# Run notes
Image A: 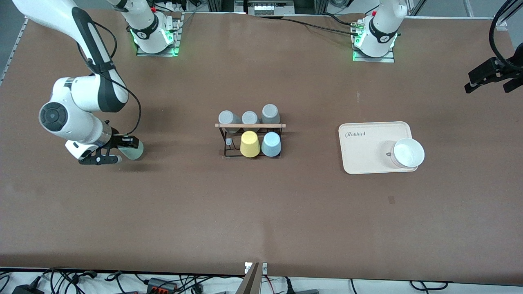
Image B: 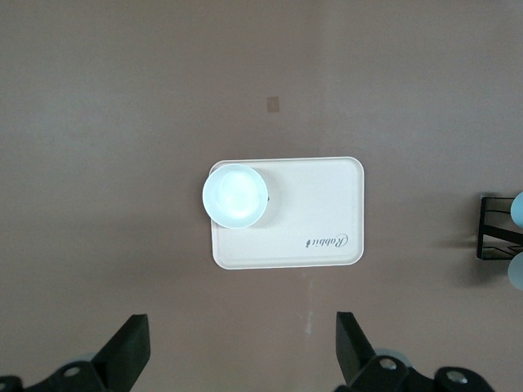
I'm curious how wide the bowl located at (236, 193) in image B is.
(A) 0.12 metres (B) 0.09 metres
(A) 0.12 metres
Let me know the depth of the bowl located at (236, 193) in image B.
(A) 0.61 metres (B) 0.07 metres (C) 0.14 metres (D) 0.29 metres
(A) 0.61 metres
